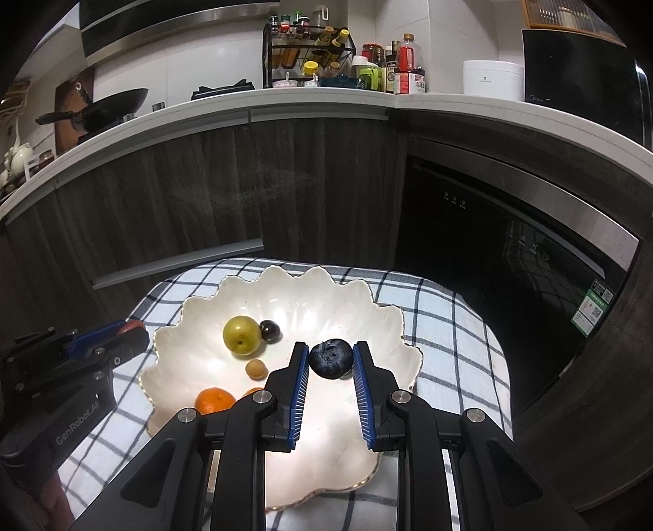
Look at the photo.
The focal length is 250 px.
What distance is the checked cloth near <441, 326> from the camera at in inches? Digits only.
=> 13
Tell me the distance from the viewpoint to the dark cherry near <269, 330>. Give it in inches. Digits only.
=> 12
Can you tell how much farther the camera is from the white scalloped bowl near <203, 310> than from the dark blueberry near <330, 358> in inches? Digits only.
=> 7
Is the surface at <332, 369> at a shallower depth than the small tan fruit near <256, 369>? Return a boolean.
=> True
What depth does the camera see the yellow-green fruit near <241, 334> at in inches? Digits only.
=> 11
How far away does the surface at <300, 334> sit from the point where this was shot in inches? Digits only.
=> 13
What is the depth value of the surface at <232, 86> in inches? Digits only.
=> 23
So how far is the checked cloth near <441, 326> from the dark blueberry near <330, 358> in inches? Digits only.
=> 11
